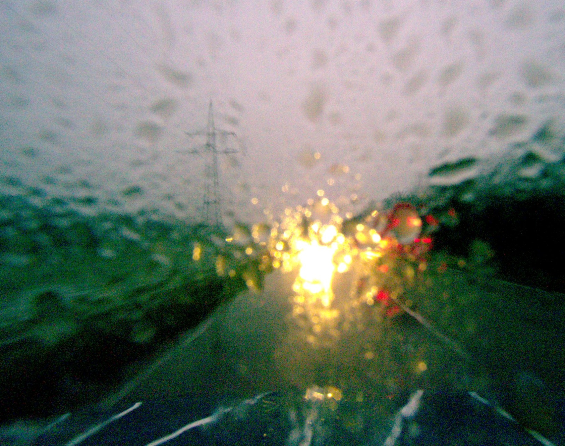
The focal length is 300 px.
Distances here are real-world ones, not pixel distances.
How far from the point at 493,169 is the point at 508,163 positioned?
1.79 m

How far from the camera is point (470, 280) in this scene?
964cm

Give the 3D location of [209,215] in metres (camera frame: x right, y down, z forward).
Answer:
(-15.61, -1.39, 70.20)

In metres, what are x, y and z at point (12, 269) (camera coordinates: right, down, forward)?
(-29.43, 5.30, 37.32)

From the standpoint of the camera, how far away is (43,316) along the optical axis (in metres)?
14.1

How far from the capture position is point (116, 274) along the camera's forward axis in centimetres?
2876

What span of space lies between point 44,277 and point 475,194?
34885 millimetres

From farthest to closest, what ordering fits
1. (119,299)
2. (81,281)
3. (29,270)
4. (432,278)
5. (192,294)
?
(29,270) → (81,281) → (119,299) → (432,278) → (192,294)

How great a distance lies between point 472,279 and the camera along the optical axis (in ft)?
32.4

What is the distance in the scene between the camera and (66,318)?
12.6 metres

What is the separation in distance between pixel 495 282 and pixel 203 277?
17.9 meters

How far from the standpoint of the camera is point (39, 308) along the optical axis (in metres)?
15.6

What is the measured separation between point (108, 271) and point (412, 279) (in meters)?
30.3

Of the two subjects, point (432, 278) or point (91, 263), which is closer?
point (432, 278)

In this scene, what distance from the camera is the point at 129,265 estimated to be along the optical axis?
126ft

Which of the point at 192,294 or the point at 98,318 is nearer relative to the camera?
the point at 192,294

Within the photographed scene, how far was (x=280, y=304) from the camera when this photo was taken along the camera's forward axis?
7.62 m

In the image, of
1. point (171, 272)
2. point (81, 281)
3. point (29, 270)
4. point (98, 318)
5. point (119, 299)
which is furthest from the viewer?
point (29, 270)

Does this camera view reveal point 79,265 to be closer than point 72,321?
No

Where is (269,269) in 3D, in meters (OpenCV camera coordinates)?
(-0.54, 2.46, 15.99)

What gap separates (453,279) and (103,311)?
14.0 meters

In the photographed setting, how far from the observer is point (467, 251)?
18.7 meters

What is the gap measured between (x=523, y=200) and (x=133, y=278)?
27125mm
